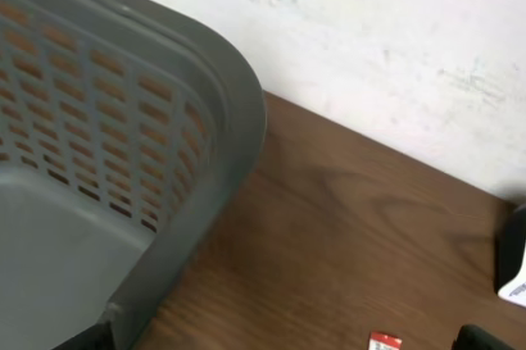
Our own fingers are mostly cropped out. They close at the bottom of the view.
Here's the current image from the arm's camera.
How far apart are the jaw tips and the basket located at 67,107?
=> 30.3 cm
